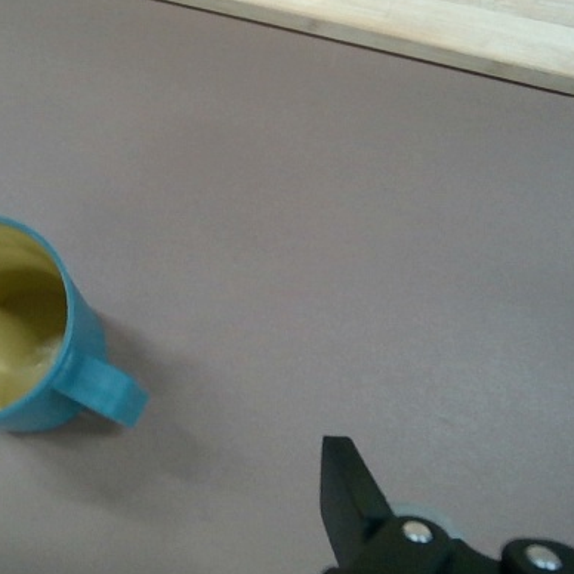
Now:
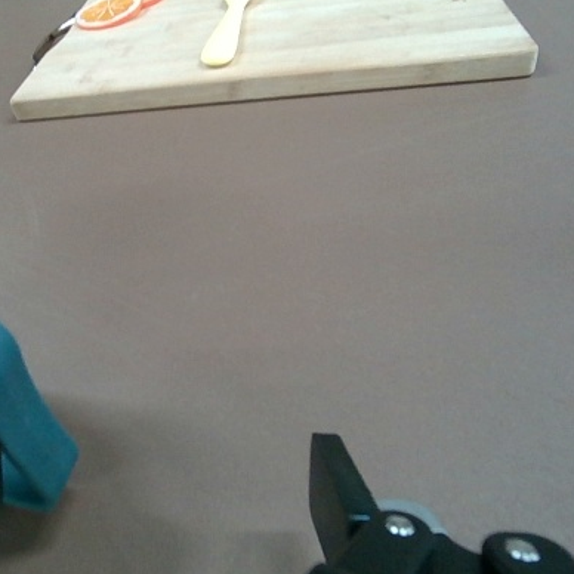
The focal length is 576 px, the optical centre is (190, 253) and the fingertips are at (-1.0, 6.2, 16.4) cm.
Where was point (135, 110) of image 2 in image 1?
[215, 12]
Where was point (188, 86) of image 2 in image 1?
[272, 9]
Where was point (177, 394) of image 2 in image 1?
[212, 346]
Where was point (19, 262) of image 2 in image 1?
[95, 184]
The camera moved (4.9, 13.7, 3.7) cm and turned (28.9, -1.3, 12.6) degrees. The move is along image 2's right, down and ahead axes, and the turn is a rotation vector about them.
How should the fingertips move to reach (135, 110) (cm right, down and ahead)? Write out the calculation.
Same point in image 1: (215, 12)
Lens distortion: small
Without the rotation = (215, 12) rotated by (-28.9, 1.3, -12.6) degrees = (208, 312)
Parallax in y = 312 − 110 = 202 px
Pixels from centre = 312 − 253 = 59 px
Depth = (focal length × move down − pixels from centre × move ahead) ÷ parallax = (576 × 13.7 − 59 × 3.7) ÷ 202 = (7891.2 − 218.3) ÷ 202 = 7672.9 ÷ 202 = 38.0 cm
Right of the camera = (x − centre x) × depth ÷ focal length = (135 − 190) × 38.0 ÷ 576 = -3.6 cm
Down from the camera = (y − centre y) × depth ÷ focal length = (110 − 253) × 38.0 ÷ 576 = -9.4 cm
Offset = (right, down, depth) − fingertips = (-3.6, -9.4, 38.0) − (-1.0, 6.2, 16.4) = (-2.6, -15.6, 21.6) cm
Between the fingers? no
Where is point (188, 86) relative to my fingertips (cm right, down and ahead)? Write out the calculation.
Same point in image 1: (272, 9)
Lens distortion: small
Without the rotation = (272, 9) rotated by (-28.9, 1.3, -12.6) degrees = (258, 298)
Parallax in y = 298 − 86 = 212 px
Pixels from centre = 298 − 253 = 45 px
Depth = (focal length × move down − pixels from centre × move ahead) ÷ parallax = (576 × 13.7 − 45 × 3.7) ÷ 212 = (7891.2 − 166.5) ÷ 212 = 7724.7 ÷ 212 = 36.4 cm
Right of the camera = (x − centre x) × depth ÷ focal length = (188 − 190) × 36.4 ÷ 576 = -0.1 cm
Down from the camera = (y − centre y) × depth ÷ focal length = (86 − 253) × 36.4 ÷ 576 = -10.6 cm
Offset = (right, down, depth) − fingertips = (-0.1, -10.6, 36.4) − (-1.0, 6.2, 16.4) = (0.9, -16.8, 20.0) cm
Between the fingers? no
